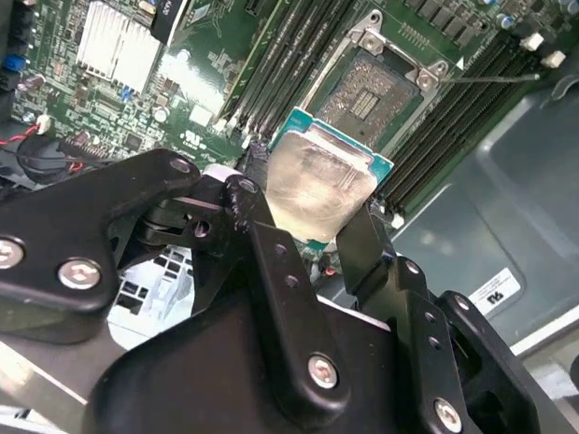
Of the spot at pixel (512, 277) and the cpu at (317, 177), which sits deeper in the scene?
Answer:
the spot at pixel (512, 277)
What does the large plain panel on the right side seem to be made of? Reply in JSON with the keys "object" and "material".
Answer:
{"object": "grey panel", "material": "metal"}
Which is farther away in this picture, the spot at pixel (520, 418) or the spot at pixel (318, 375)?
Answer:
the spot at pixel (520, 418)
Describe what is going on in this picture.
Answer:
A black robotic gripper is holding a processor with a smeared metal top over a green circuit board. An empty-looking socket with a metal frame sits just beyond it, with dark memory slots on either side. A grey metal panel with a white label is on the right.
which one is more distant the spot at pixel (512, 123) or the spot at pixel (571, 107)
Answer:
the spot at pixel (512, 123)
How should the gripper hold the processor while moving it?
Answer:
Hold it gently by its edges, without touching the contacts underneath.
